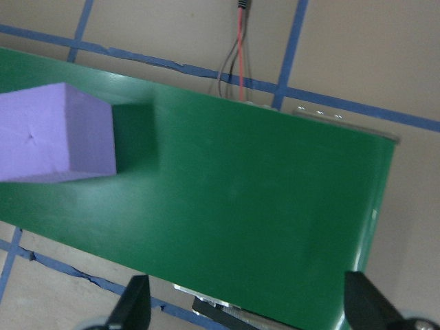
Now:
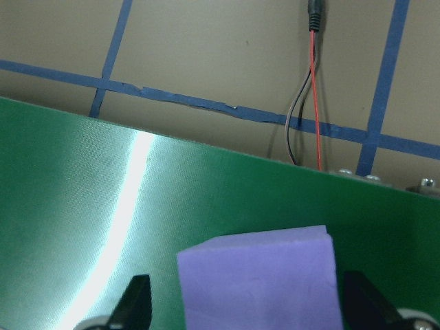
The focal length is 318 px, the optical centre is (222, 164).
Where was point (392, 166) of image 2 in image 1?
[293, 110]
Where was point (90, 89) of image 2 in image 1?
[65, 48]
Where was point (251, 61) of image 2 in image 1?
[196, 30]
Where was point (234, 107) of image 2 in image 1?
[181, 65]
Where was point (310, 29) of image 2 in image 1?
[239, 6]
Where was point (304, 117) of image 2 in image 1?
[233, 73]
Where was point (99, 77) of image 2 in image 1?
[72, 38]
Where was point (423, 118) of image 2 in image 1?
[316, 75]
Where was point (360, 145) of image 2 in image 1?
[273, 94]
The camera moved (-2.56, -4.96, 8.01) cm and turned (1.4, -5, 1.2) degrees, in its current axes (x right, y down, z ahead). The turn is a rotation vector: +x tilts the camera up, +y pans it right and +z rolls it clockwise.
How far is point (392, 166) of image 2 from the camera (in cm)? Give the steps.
In image 1: (293, 110)
Lens distortion: small
Without the rotation = (293, 110) rotated by (-1.4, 5, -1.2) degrees = (321, 115)
Disparity in x = 321 - 392 = -71 px
Pixels from centre = 321 - 222 = 99 px
Depth = (focal length · move right - pixels from centre · move ahead) / disparity = (318 · (-2.56) - 99 · 8.01) / (-71) = (-814.08 - 792.99) / (-71) = -1607.07 / (-71) = 22.6 cm
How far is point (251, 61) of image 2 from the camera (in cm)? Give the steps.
In image 1: (196, 30)
Lens distortion: small
Without the rotation = (196, 30) rotated by (-1.4, 5, -1.2) degrees = (221, 40)
Disparity in x = 221 - 251 = -30 px
Pixels from centre = 221 - 222 = -1 px
Depth = (focal length · move right - pixels from centre · move ahead) / disparity = (318 · (-2.56) - (-1) · 8.01) / (-30) = (-814.08 - (-8.01)) / (-30) = -806.07 / (-30) = 26.9 cm
